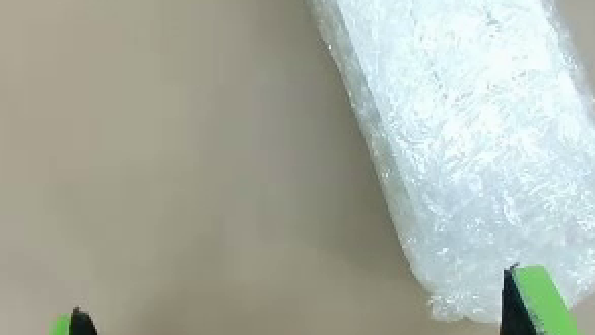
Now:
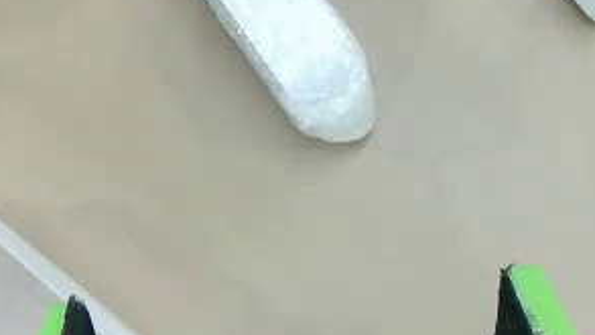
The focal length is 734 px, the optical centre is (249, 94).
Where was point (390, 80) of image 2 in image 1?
out of view
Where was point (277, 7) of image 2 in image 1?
[455, 26]
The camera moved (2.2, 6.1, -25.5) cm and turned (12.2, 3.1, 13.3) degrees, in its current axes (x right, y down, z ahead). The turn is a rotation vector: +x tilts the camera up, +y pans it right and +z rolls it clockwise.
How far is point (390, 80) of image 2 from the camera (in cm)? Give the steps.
Same point in image 1: out of view, so can't triangulate
Depth: about 48.0 cm
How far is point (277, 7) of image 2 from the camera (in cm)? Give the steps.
Same point in image 1: (455, 26)
Lens distortion: too large to triangulate
Depth: about 42.5 cm
